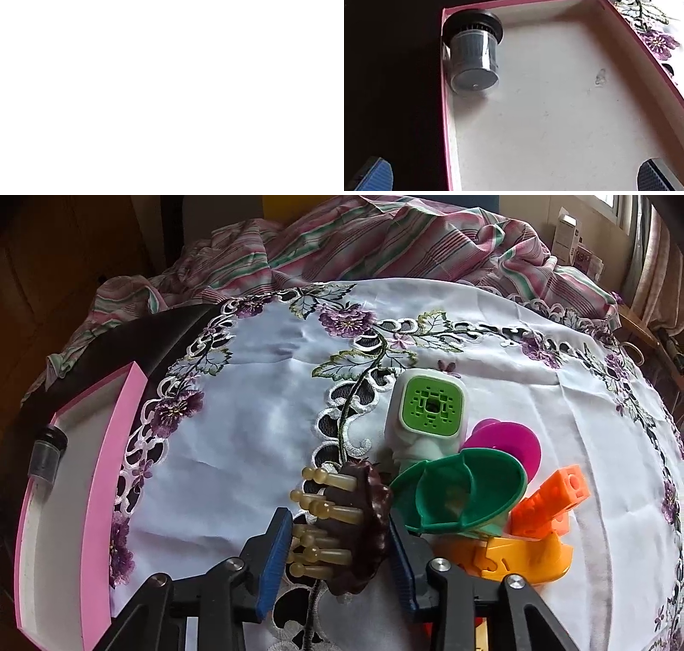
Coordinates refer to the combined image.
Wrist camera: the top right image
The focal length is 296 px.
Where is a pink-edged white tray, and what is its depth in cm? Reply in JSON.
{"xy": [581, 144], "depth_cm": 22.5}
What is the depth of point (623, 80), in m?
0.272
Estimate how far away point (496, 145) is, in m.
0.227
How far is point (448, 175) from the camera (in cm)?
17.7
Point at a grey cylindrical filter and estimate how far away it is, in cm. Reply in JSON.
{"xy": [472, 51], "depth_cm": 24.8}
